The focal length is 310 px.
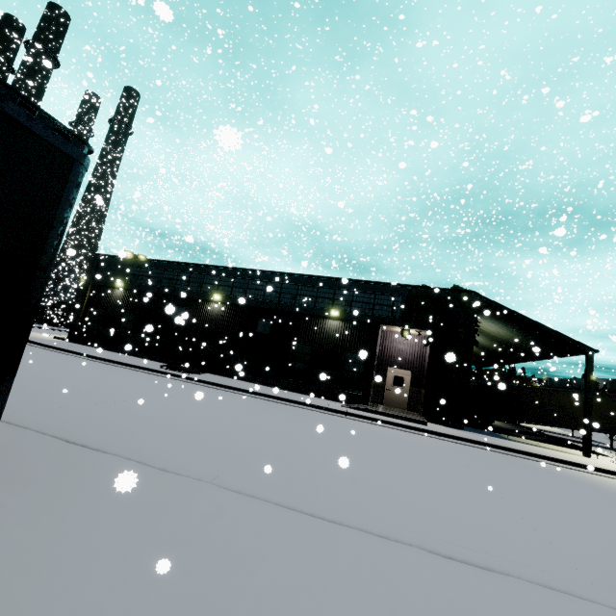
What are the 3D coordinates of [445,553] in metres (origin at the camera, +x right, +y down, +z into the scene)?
(1.69, 3.03, 3.79)

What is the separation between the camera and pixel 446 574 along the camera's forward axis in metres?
3.41

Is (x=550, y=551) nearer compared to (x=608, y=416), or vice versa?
(x=550, y=551)

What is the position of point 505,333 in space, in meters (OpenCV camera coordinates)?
(13.56, 1.75, 21.11)

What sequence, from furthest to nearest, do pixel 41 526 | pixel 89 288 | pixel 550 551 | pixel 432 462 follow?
pixel 89 288 > pixel 432 462 > pixel 550 551 > pixel 41 526

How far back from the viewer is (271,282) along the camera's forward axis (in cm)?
2223

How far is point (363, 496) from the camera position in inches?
232

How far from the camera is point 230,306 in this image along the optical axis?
22.5 m

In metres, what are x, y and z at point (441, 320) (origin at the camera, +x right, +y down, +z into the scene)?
(7.96, 0.78, 18.39)

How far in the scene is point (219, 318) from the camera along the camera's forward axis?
2256 centimetres

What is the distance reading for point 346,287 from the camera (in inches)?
808

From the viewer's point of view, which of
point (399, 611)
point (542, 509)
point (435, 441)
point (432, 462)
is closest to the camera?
point (399, 611)

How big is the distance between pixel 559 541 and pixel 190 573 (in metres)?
6.47

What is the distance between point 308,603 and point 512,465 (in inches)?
472

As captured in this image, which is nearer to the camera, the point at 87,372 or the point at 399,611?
the point at 399,611

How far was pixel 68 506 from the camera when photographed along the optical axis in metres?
3.34

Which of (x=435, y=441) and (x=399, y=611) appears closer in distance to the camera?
(x=399, y=611)

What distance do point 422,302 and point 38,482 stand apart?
58.5 ft

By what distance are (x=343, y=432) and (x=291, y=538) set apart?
829cm

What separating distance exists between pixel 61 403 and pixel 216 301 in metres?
15.0

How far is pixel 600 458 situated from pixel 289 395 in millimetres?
16497

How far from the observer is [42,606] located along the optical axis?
215 cm

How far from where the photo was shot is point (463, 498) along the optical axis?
22.4ft
